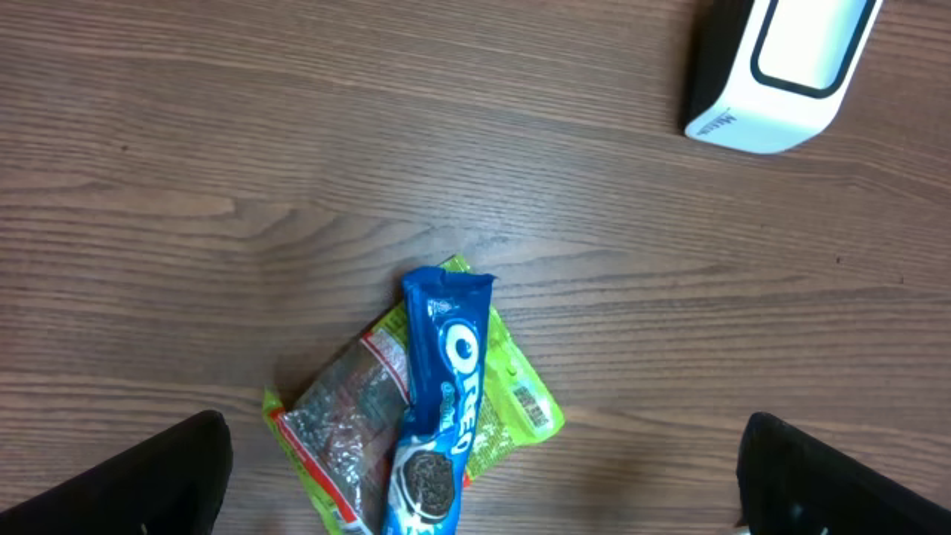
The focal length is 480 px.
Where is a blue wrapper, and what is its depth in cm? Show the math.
Pixel: (448, 296)
Endpoints: (410, 401), (481, 406)
Size in the image = sqrt((481 - 410)^2 + (406 - 401)^2) = 71 px
Physical size: about 4.3 cm
Distance from the camera = focal length * physical size / size in the image = 480 * 4.3 / 71 = 29.1 cm
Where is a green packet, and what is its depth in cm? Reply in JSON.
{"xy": [335, 436], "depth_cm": 29.3}
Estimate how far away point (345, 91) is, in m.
0.332
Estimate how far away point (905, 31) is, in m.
0.422
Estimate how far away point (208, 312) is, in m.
0.314
